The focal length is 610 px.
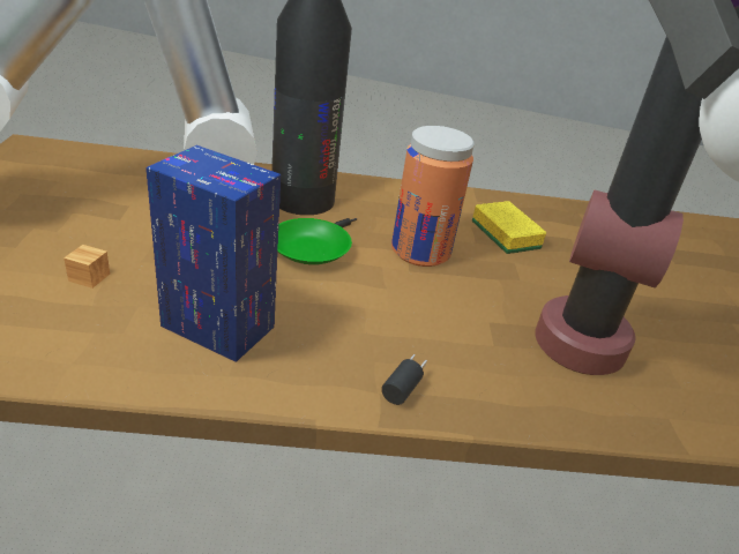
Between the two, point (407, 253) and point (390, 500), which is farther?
point (390, 500)

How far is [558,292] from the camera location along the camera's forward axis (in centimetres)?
73.3

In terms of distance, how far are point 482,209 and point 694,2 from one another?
0.61 meters

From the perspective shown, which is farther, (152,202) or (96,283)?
(96,283)

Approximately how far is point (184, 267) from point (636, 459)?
43.3 cm

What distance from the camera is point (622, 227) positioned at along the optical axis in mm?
543

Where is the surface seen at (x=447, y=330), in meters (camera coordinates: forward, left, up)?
(0.646, -0.083, -0.057)

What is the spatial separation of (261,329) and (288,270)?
12.5 cm

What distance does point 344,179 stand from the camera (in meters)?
0.92

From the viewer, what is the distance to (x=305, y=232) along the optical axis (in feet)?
2.50

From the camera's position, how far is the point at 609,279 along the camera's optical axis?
57.2cm

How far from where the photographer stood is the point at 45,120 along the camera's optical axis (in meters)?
2.49

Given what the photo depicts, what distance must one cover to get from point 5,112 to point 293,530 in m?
0.86

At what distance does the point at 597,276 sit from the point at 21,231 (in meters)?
0.63

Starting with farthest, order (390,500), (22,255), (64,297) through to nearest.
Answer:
(390,500) > (22,255) > (64,297)

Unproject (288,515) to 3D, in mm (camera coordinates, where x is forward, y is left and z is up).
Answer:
(1154, 154, -451)

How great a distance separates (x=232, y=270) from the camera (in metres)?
0.51

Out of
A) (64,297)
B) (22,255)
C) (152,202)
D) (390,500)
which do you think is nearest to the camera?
(152,202)

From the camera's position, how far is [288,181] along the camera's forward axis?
78.8 centimetres

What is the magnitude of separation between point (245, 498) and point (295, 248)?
25.70 inches

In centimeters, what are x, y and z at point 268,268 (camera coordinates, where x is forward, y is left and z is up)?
(56.0, 9.3, 0.8)

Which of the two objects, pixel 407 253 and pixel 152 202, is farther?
pixel 407 253

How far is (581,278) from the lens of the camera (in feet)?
1.96
